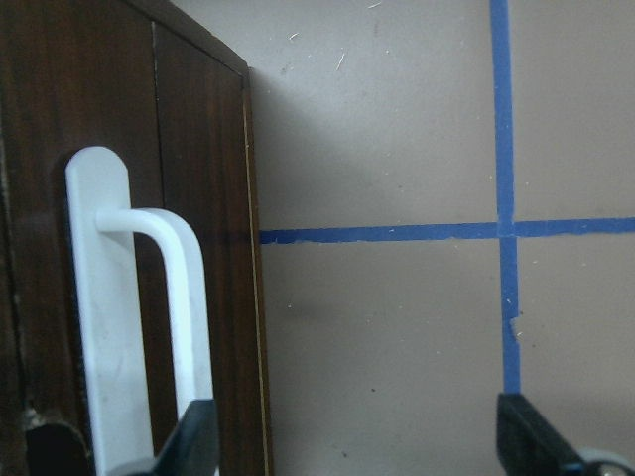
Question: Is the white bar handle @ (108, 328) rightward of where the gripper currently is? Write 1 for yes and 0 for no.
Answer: 0

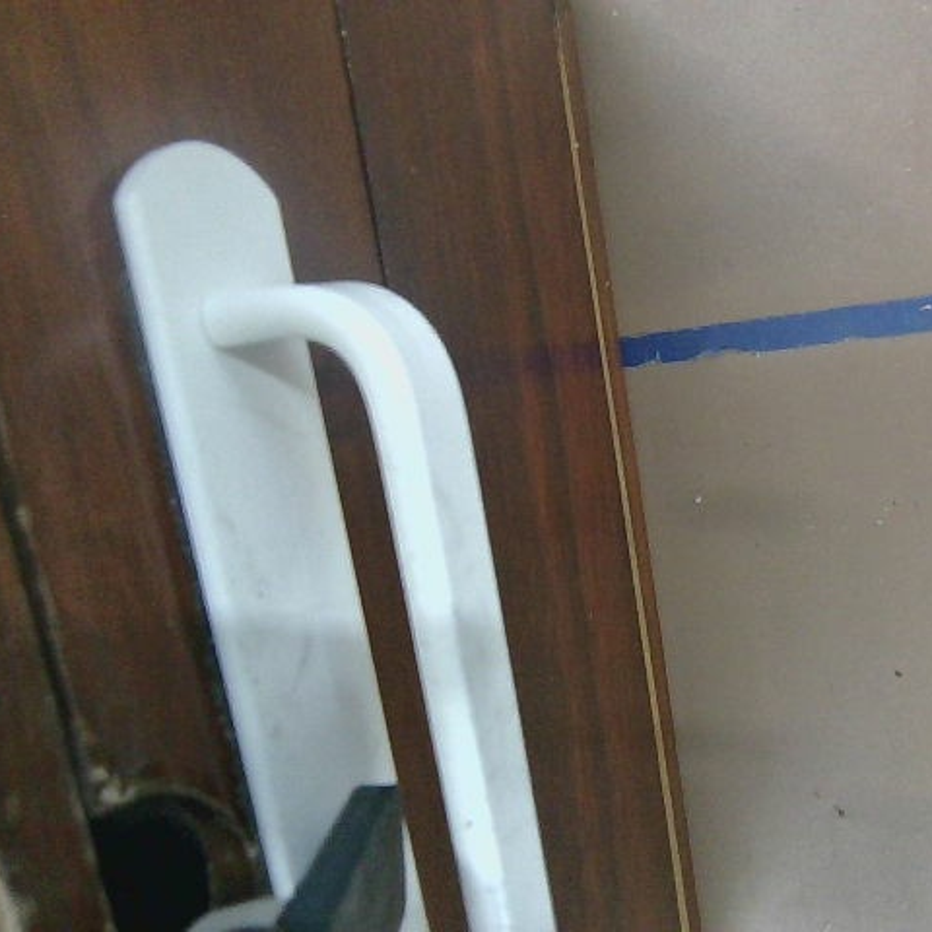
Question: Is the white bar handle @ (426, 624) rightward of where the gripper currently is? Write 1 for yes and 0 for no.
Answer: 0

